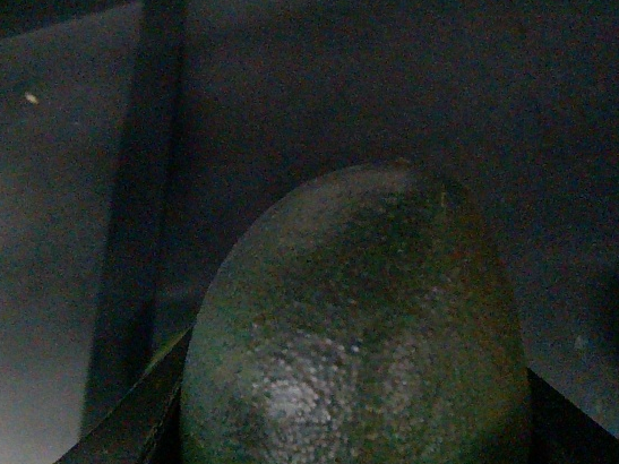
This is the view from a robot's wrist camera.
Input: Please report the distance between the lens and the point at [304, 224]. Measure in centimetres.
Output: ~6.7cm
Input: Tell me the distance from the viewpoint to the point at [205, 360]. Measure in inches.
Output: ~2.6in
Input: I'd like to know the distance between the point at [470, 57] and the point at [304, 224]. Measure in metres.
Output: ~0.415m
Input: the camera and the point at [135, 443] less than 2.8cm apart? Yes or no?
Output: no
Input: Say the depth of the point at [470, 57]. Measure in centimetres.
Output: ~41.9cm
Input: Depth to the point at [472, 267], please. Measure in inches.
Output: ~2.6in
